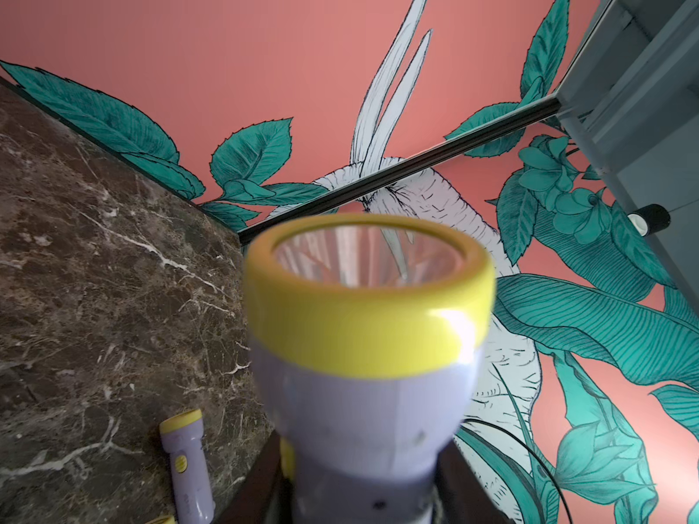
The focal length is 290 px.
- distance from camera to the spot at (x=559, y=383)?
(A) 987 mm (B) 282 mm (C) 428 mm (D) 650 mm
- D
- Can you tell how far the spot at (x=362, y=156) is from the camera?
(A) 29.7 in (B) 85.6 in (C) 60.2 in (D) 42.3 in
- A
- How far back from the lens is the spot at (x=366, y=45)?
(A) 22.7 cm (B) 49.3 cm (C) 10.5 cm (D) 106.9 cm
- B
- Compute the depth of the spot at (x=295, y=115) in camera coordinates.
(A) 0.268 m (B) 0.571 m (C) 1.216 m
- B
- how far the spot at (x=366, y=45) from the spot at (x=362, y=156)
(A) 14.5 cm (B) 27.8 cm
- B
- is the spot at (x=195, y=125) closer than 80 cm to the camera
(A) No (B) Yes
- B
